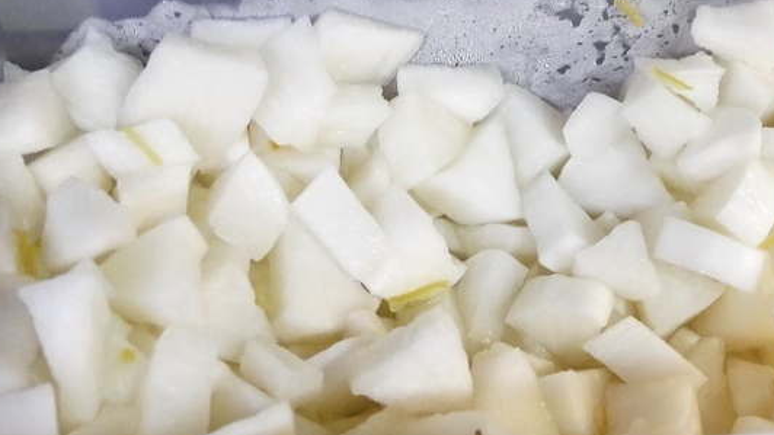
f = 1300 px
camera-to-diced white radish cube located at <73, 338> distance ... 23.0 centimetres
